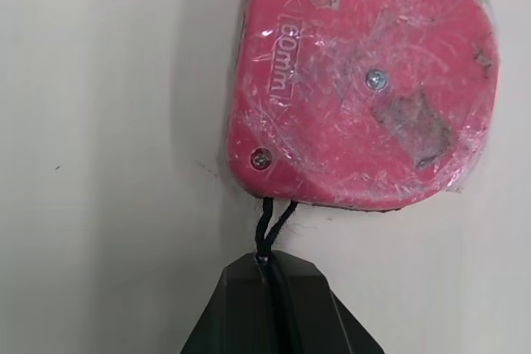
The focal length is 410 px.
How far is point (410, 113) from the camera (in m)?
0.088
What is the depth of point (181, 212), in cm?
10.1
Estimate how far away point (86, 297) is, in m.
0.102
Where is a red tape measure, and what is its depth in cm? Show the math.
Location: (360, 92)
Edges: (234, 95), (495, 95)
Apparent span = 495 - 234 = 261 px
Real span ≈ 5.7 cm
Depth = focal length * real span / apparent span = 410 * 5.7 / 261 = 9.0 cm
